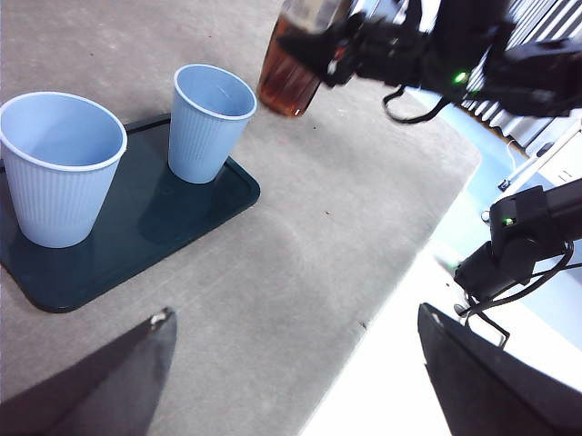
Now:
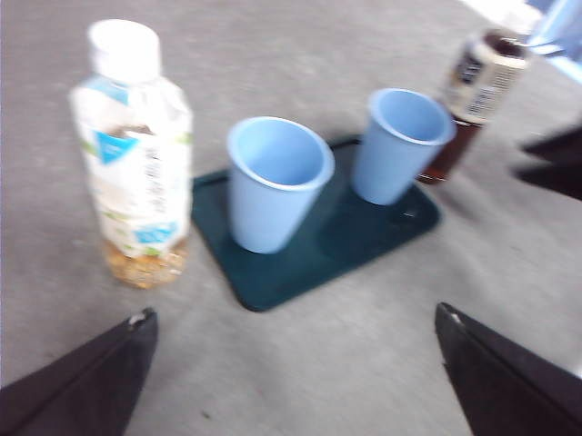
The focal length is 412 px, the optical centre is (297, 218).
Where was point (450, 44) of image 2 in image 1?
[262, 25]
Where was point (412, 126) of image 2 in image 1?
[219, 103]
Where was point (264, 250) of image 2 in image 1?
[62, 243]
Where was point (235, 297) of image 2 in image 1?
[30, 301]
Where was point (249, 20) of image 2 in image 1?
out of view
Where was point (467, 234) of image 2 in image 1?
[285, 204]
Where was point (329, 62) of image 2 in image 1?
[135, 37]
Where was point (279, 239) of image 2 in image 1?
[78, 227]
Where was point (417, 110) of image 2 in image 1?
[222, 86]
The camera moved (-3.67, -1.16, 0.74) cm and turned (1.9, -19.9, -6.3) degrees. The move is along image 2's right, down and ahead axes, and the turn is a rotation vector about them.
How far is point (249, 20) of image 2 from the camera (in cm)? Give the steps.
Match in image 1: out of view, so can't triangulate
Estimated depth ≈ 67.0 cm
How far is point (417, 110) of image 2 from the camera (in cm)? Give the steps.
Match in image 1: (222, 86)
Lens distortion: small
Without the rotation = (222, 86) rotated by (-1.9, 19.9, 6.3) degrees = (381, 101)
Shift in x = 381 − 417 = -36 px
Pixels from centre = 381 − 297 = 84 px
Depth = (focal length × move right − pixels from centre × move ahead) ÷ shift = (412 × (-3.67) − 84 × 0.74) ÷ (-36) = (-1512.04 − 62.16) ÷ (-36) = -1574.2 ÷ (-36) = 43.7 cm
